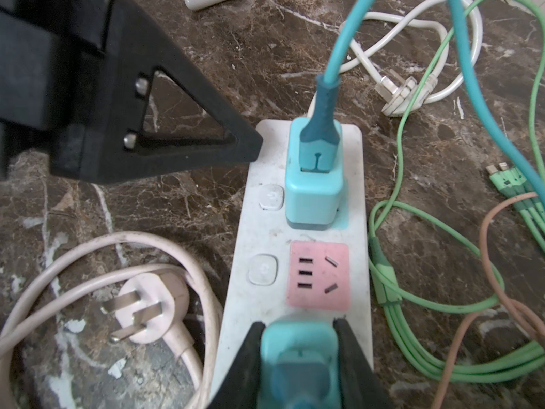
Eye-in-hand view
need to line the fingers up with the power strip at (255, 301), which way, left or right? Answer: left
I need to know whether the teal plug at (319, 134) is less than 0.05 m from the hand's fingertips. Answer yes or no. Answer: no
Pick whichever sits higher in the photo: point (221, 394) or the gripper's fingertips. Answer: the gripper's fingertips
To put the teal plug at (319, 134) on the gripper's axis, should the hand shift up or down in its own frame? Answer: up
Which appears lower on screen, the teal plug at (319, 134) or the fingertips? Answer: the fingertips
